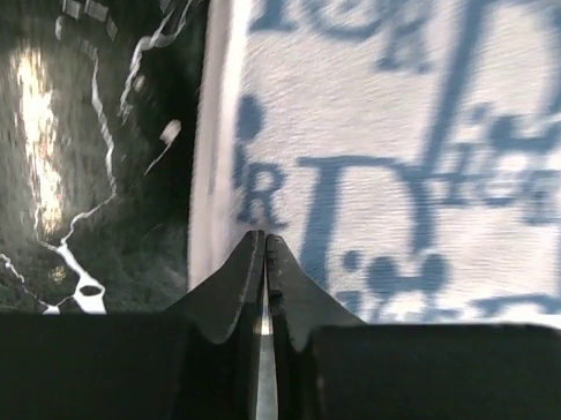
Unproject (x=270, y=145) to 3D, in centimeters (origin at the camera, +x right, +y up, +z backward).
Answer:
(-0.3, 2.1, -14.4)

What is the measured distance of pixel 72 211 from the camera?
0.490ft

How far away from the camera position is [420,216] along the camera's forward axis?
0.162 m

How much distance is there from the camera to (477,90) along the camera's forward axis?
15.3 centimetres

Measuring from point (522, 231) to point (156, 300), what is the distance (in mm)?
144

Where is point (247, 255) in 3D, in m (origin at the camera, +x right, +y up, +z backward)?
(-0.009, -0.012, -0.121)

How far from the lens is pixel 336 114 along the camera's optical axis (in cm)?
14.5

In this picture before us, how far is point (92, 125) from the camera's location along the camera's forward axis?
140mm

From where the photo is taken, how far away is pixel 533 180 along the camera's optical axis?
169mm

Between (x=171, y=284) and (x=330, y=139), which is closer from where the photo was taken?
(x=330, y=139)

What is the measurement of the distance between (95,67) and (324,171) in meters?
0.079

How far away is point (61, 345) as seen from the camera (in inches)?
1.32

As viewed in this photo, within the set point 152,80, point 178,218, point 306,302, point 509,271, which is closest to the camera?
point 306,302

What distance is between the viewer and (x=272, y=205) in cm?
15.1

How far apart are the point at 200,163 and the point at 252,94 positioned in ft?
0.096

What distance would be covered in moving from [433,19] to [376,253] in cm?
8.2

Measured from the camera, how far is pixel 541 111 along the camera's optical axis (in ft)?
0.525

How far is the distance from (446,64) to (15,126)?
139 millimetres

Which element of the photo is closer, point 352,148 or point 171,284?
point 352,148

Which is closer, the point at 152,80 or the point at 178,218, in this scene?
the point at 152,80

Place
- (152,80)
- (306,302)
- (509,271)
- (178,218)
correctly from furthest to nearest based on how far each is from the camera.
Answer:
(509,271), (178,218), (152,80), (306,302)

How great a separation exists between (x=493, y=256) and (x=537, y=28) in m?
0.085

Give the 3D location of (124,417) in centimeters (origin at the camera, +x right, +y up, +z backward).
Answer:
(-1.3, -1.7, -3.8)
